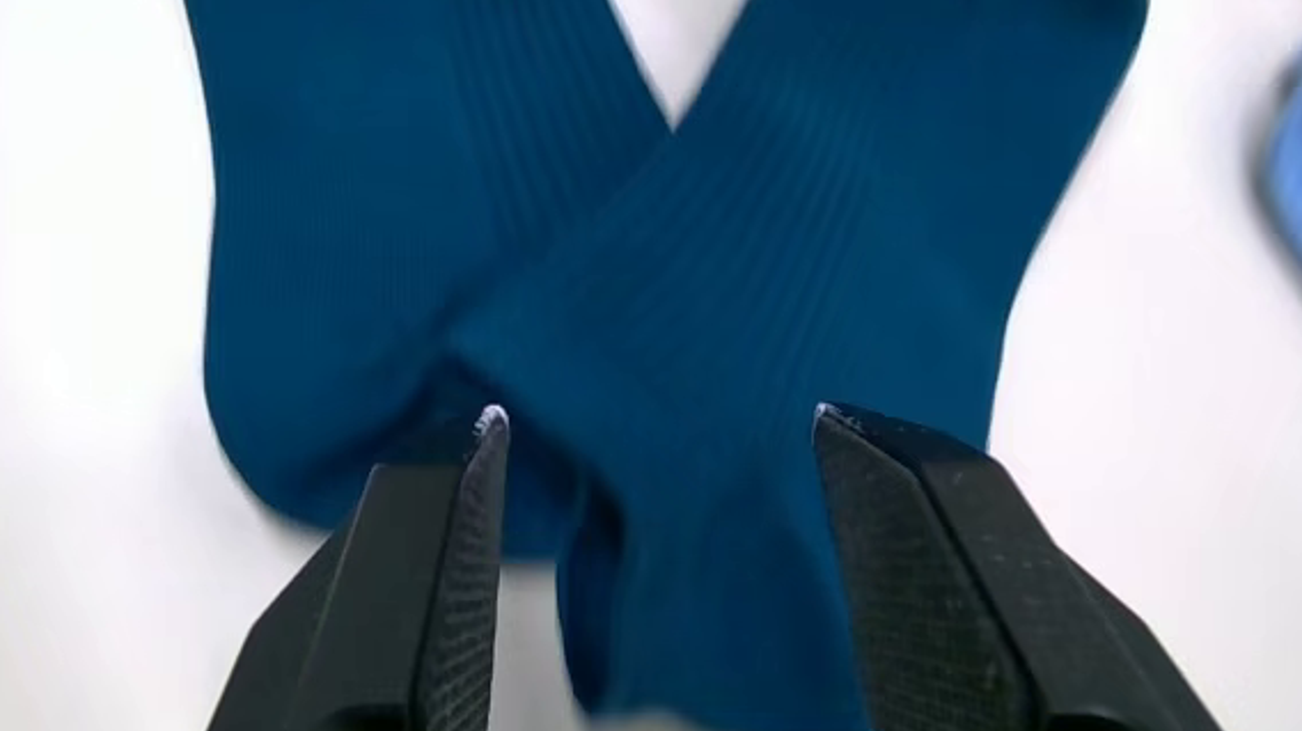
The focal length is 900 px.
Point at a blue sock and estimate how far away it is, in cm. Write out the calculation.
Location: (425, 92)
Edge pixels: (214, 162), (658, 114)
Size in pixels = √((658 − 214)² + (162 − 114)²) = 447 px
Real size ≈ 7.7 cm
Depth = focal length × real size ÷ size in pixels = 900 × 7.7 ÷ 447 = 15.5 cm
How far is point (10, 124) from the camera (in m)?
0.139
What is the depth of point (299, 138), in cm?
14.5
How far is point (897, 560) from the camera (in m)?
0.076
